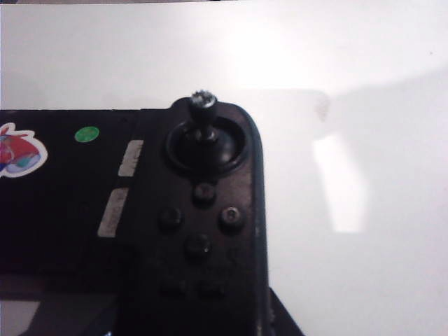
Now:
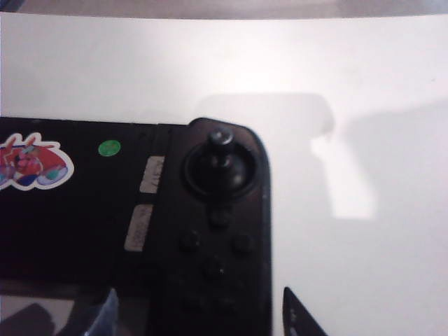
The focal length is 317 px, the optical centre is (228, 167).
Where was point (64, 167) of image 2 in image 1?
[36, 155]
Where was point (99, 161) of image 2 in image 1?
[74, 147]
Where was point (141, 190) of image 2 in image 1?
[119, 174]
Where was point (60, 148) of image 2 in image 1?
[34, 137]
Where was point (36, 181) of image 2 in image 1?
[5, 170]
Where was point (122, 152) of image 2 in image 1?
[100, 137]
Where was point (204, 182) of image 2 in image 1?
[187, 157]
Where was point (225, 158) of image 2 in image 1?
[209, 130]
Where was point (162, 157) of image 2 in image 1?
[142, 141]
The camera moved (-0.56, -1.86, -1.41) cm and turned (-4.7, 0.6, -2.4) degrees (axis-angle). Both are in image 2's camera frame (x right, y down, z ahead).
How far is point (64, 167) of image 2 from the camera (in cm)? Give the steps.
In image 1: (36, 155)
Lens distortion: small
Corrected for the turn = (36, 155) rotated by (4.7, -0.6, 2.4) degrees = (31, 120)
Shift in y = 120 - 167 = -47 px
Pixels from centre = 120 - 167 = -47 px
Depth = (focal length * move down - pixels from centre * move ahead) / shift = (317 * (-1.86) - (-47) * (-1.41)) / (-47) = (-589.62 - 66.27) / (-47) = -655.89 / (-47) = 14.0 cm
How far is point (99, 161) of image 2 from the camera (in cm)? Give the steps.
In image 1: (74, 147)
Lens distortion: small
Corrected for the turn = (74, 147) rotated by (4.7, -0.6, 2.4) degrees = (70, 114)
Shift in y = 114 - 161 = -47 px
Pixels from centre = 114 - 167 = -53 px
Depth = (focal length * move down - pixels from centre * move ahead) / shift = (317 * (-1.86) - (-53) * (-1.41)) / (-47) = (-589.62 - 74.73) / (-47) = -664.35 / (-47) = 14.1 cm
